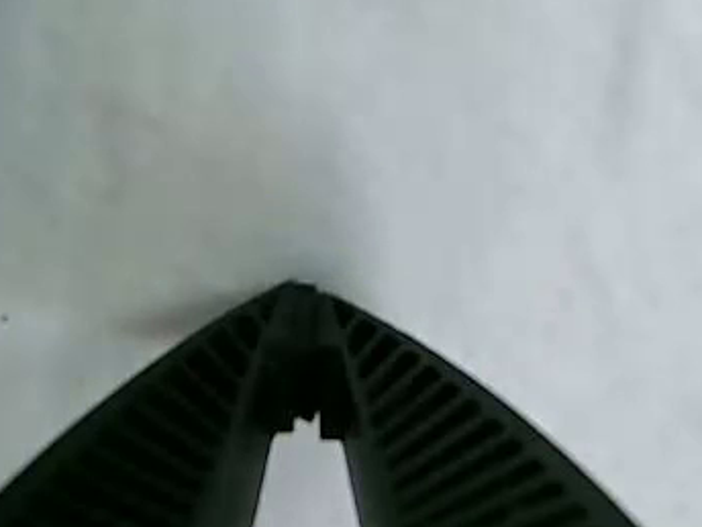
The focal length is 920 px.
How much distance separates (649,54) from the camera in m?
0.108

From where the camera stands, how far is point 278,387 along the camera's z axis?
115mm

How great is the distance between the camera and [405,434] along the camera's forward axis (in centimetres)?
10.2

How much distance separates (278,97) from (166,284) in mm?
29

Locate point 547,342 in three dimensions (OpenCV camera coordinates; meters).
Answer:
(0.026, 0.010, 0.123)

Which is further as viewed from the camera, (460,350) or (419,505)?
(460,350)

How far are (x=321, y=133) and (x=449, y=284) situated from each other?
0.026m

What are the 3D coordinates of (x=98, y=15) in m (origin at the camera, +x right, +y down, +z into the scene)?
(-0.030, -0.029, 0.108)

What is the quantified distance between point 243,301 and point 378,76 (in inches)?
1.36

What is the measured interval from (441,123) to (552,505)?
4.6 cm

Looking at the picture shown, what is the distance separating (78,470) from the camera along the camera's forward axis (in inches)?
3.78

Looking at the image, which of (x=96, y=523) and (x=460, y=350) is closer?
(x=96, y=523)

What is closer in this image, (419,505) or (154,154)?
(419,505)

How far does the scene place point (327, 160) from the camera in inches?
4.49

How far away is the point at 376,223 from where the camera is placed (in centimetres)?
11.7

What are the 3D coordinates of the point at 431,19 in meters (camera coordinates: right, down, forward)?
(0.010, -0.029, 0.107)

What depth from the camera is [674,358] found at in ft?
0.405

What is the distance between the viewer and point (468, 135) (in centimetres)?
11.3

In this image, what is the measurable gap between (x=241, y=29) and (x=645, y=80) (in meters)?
0.049

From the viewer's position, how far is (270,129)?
0.370ft
